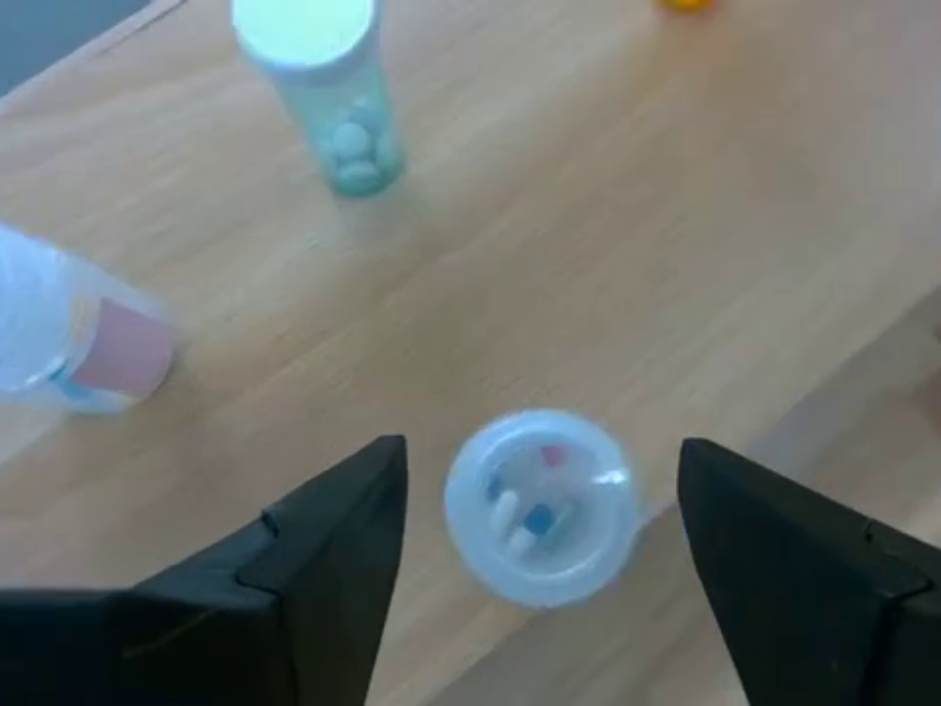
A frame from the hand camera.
Prompt: Sideways move to line up with the bottle @ [4, 320], please.
Response: The horizontal offset in the image from the tool tip to the bottle @ [4, 320] is 0.096 m left.

Prompt: Sideways move to line up with the white cap @ [304, 38], please.
Response: The horizontal offset in the image from the tool tip to the white cap @ [304, 38] is 0.045 m left.

Prompt: Tell me whether the jaws would still fall short of the white cap @ [304, 38] once pushed 0.015 m along their axis. (Y/N)
Response: Y.

Prompt: How much further along its pointing direction must the tool tip go to reach the level of the bottle @ [4, 320]?
Response: The axial distance from the jaws to the bottle @ [4, 320] is 0.008 m.

